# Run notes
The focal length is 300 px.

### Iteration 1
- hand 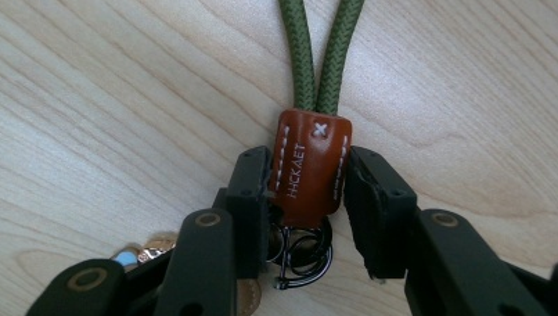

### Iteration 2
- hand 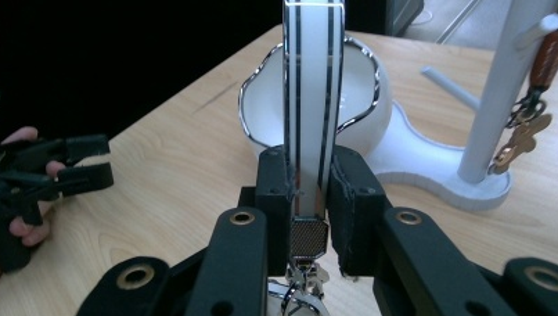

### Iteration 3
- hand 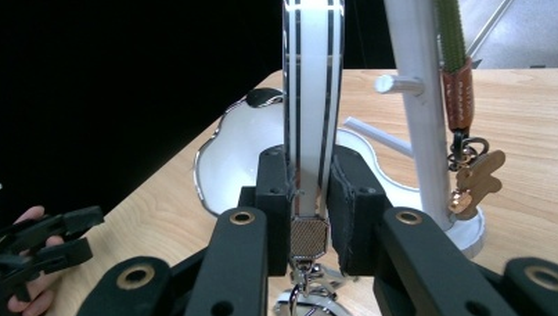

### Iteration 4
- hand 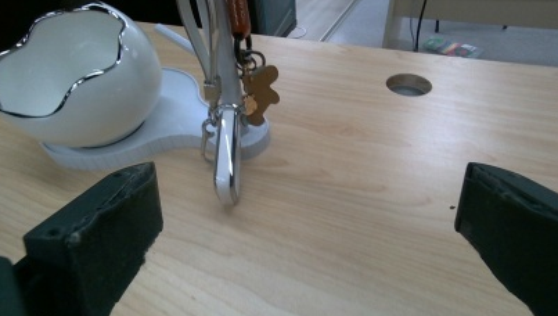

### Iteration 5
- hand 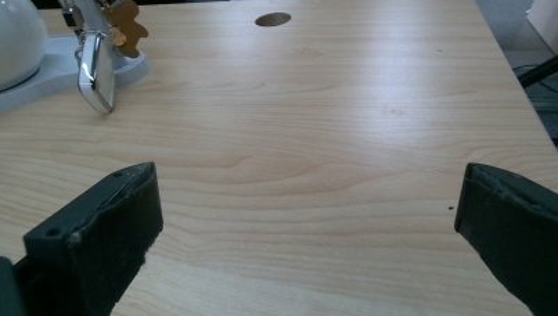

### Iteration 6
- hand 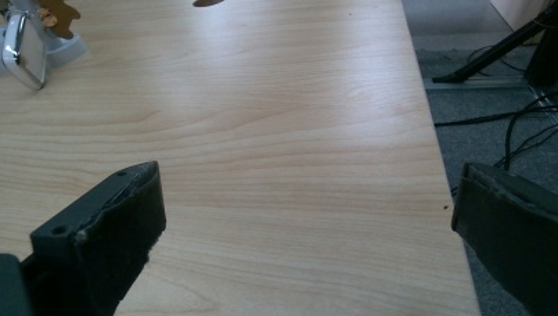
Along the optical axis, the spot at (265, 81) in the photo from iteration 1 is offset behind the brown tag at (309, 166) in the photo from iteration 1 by 2.0 centimetres.
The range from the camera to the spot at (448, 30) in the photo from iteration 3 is 13.0 centimetres.
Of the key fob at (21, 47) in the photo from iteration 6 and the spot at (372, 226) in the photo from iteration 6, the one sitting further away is the key fob at (21, 47) in the photo from iteration 6.
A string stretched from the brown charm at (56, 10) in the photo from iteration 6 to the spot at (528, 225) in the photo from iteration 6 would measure 43.0 centimetres.
